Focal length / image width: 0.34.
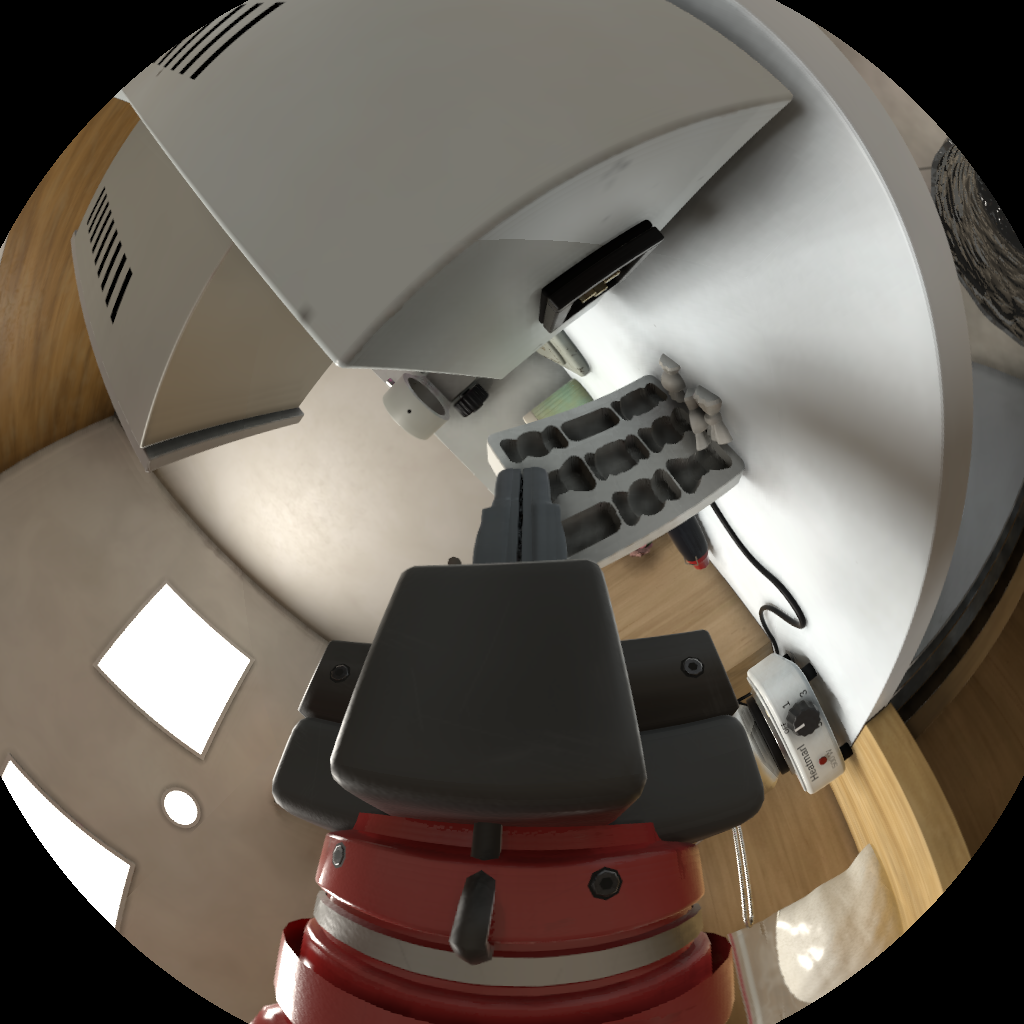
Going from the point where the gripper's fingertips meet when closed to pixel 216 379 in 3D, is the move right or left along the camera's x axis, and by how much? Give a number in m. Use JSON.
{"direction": "left", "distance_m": 0.101}

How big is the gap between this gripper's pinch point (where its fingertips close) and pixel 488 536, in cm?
6.0

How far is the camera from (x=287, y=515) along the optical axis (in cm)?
135.3

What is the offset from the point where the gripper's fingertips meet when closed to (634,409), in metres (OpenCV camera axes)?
(0.071, -0.050, 0.033)

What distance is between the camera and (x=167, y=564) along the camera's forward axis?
3.572 ft

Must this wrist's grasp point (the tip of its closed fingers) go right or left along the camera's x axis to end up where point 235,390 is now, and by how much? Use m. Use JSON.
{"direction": "left", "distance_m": 0.105}

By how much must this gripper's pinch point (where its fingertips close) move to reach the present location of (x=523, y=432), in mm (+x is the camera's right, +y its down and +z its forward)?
(1, -30, 20)

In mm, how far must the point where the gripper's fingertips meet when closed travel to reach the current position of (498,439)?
33

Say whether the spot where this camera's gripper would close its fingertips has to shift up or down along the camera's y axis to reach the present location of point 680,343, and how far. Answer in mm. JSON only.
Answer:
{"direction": "up", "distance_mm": 60}

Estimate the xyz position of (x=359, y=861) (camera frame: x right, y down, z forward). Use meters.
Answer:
(-0.018, 0.041, 0.023)

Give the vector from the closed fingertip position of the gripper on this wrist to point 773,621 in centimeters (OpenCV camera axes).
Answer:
(27.6, 13.2, 11.8)

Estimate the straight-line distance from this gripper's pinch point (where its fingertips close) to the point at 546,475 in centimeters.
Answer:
1.7

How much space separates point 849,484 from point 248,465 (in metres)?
1.744

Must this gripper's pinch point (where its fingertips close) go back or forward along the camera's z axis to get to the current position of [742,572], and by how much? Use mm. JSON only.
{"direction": "forward", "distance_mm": 152}

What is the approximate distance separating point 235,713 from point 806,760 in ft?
6.012

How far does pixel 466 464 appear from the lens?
2.243 ft

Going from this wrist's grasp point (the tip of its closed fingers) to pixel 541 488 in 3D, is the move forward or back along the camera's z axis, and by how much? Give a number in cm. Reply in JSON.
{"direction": "back", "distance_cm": 2.5}

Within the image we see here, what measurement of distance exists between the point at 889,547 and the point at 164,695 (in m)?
1.825

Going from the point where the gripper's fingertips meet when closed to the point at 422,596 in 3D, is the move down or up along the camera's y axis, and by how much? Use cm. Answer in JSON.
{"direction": "down", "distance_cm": 2.6}

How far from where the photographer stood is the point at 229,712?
0.983 m
